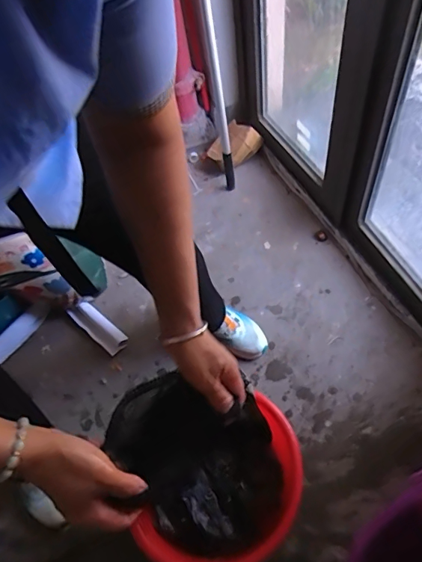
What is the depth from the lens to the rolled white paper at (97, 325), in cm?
118.0
